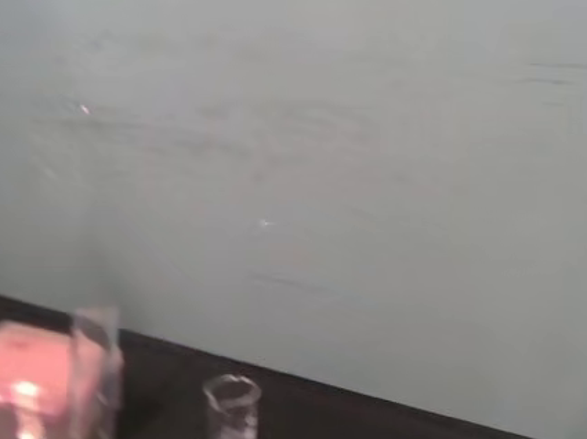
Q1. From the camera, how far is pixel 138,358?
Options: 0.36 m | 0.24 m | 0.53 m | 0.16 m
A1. 0.53 m

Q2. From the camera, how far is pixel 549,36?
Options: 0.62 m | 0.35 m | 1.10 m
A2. 0.62 m

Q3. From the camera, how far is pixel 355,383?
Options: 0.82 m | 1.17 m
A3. 0.82 m

